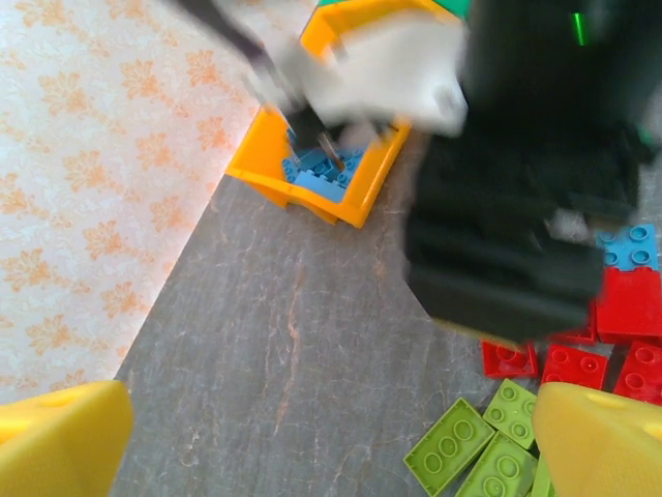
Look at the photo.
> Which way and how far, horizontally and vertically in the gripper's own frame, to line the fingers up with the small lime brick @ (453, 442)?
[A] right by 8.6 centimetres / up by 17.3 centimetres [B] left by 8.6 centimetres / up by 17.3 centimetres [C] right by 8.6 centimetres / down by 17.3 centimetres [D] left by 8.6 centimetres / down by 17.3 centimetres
C
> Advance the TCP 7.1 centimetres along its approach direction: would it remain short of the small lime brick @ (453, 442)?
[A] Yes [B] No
A
